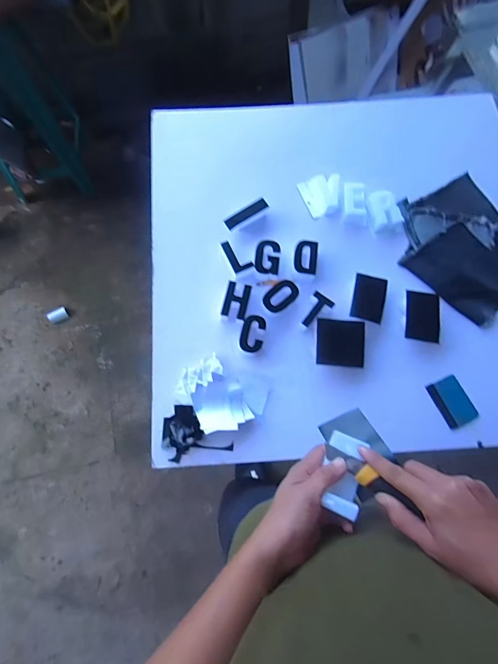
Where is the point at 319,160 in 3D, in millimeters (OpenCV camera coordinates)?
(198, -494, 1022)

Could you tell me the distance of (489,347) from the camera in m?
0.821

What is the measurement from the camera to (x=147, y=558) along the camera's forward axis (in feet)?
4.170

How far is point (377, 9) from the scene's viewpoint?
156.5 cm

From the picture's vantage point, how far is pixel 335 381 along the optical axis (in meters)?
0.783

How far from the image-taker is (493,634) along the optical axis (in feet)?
0.907

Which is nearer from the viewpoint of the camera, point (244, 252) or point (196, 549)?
point (244, 252)

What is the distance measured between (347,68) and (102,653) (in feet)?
8.391

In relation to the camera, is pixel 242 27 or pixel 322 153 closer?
pixel 322 153

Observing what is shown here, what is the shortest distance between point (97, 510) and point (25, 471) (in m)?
0.322

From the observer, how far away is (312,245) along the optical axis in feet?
2.673

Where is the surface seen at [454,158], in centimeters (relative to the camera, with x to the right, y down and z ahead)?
(51.7, -44.2, 92.5)

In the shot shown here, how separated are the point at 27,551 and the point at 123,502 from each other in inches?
14.78

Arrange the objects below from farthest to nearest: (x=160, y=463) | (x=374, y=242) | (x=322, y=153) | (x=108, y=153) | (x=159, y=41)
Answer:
(x=108, y=153) → (x=159, y=41) → (x=322, y=153) → (x=374, y=242) → (x=160, y=463)

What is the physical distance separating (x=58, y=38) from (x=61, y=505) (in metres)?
1.794

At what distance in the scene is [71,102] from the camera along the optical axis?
146.5cm

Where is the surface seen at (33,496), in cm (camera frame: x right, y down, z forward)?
(-81.9, 62.2, 131.4)

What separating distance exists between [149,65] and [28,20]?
0.479 m

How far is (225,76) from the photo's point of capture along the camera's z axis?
1654 mm

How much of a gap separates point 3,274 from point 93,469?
951 mm

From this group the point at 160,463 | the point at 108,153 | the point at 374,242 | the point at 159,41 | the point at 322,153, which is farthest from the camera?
the point at 108,153

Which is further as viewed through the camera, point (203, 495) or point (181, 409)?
point (203, 495)

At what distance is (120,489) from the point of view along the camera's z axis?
134.3 cm
